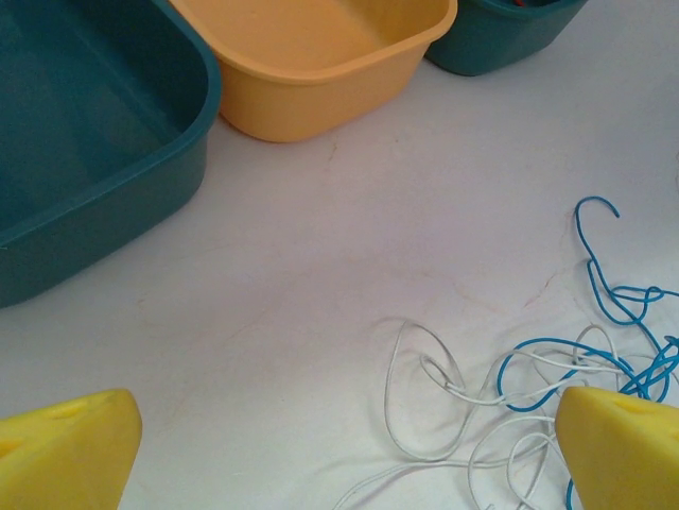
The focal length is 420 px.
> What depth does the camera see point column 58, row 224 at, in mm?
144 millimetres from the camera.
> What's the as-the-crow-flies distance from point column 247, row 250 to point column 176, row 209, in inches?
It comes to 1.6 inches.
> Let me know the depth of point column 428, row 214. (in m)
Roughly 0.255 metres from the viewpoint.
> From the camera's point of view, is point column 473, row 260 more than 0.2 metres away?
yes
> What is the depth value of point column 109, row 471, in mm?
I'd say 85 millimetres.
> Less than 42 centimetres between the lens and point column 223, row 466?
yes
